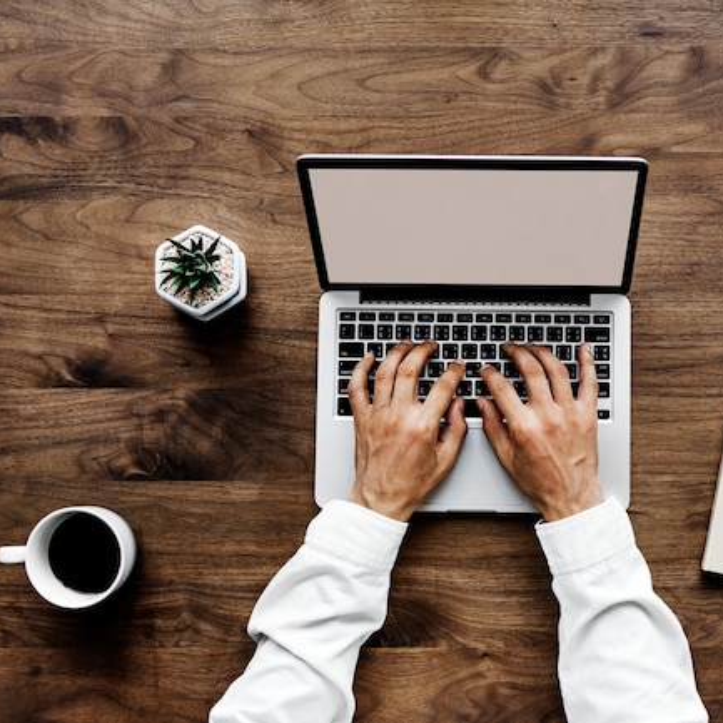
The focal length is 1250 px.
### Checking: how far is the laptop keyboard located at column 475, row 344 from my camera right now (m)? Roughly is fine.
1.2

### how far away is the laptop located at column 471, row 289 from the camera in this shot
Measure in m. Roughly is fine.
1.2

### Report the depth value at the white mug located at column 75, row 556. Measure in m. Roughly is fine.
1.2

### is the shirt cuff located at column 356, row 535 closer than 0.6 metres to the camera
(Y/N)
N

### Checking: how far is the spot at pixel column 271, row 152 from my camera right now (m)? Roughly is fine.
1.3

### What's the z-distance of the spot at pixel column 456, row 25 from the camera (m)? Roughly is fine.
1.3

